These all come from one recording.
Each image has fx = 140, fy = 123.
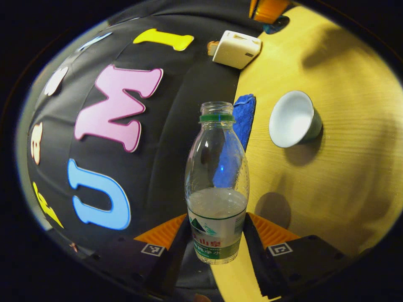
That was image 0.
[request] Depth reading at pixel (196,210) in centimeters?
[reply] About 10.4 cm.
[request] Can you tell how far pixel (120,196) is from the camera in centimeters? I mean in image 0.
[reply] About 45.1 cm.
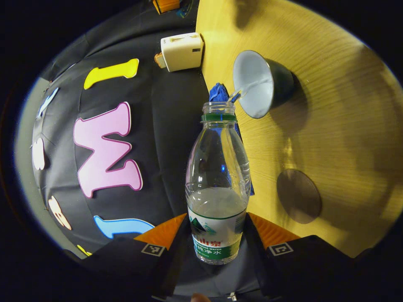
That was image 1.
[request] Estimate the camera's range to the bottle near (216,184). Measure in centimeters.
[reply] About 9.7 cm.
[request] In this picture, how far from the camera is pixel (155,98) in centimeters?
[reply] About 52.3 cm.
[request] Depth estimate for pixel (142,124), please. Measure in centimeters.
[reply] About 49.5 cm.
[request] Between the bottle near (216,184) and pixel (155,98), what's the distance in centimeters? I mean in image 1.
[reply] About 55.2 cm.
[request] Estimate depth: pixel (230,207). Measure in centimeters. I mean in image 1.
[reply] About 9.7 cm.
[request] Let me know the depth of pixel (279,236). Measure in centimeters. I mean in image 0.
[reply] About 7.1 cm.
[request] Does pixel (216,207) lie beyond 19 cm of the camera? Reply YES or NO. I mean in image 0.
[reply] NO.
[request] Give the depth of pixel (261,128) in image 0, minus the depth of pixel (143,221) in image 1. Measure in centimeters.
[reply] -15.4 cm.
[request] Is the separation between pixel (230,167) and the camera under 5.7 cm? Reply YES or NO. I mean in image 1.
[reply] NO.
